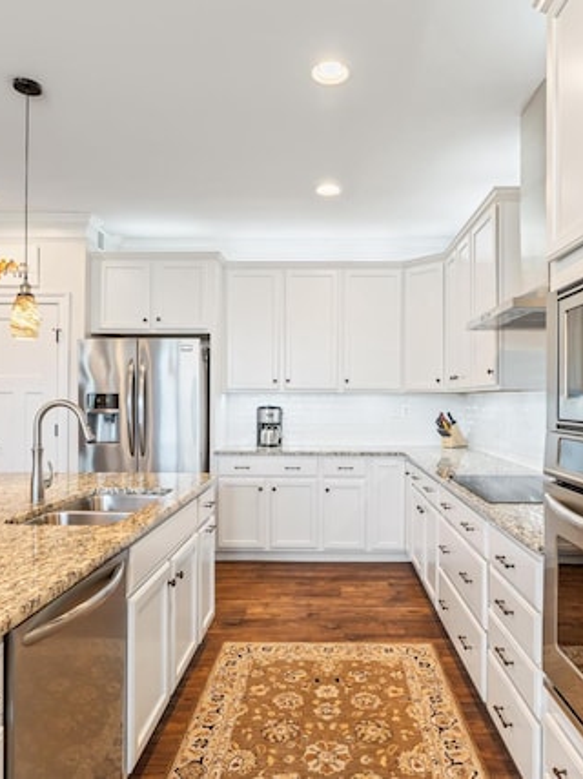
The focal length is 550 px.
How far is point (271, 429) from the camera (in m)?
4.676
